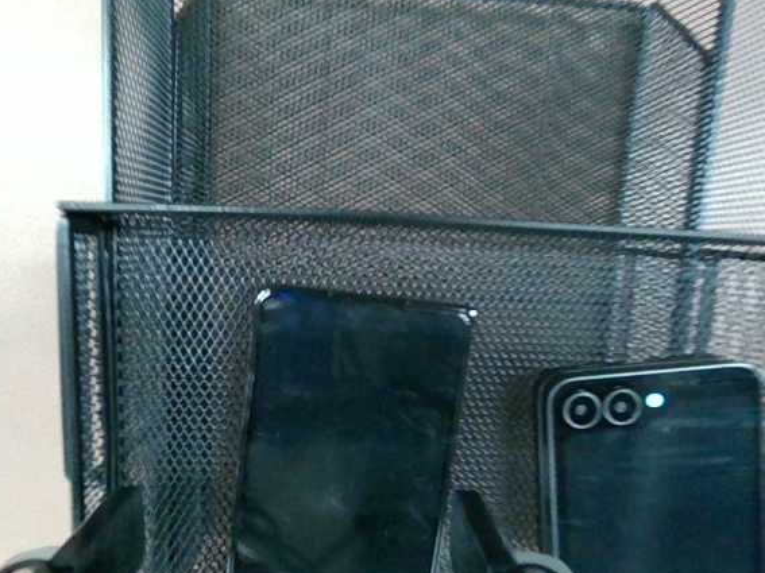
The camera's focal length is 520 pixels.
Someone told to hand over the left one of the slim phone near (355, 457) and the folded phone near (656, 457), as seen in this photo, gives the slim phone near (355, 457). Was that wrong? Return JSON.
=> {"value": "no"}
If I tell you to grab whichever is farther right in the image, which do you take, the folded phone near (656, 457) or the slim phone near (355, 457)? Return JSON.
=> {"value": "the folded phone"}
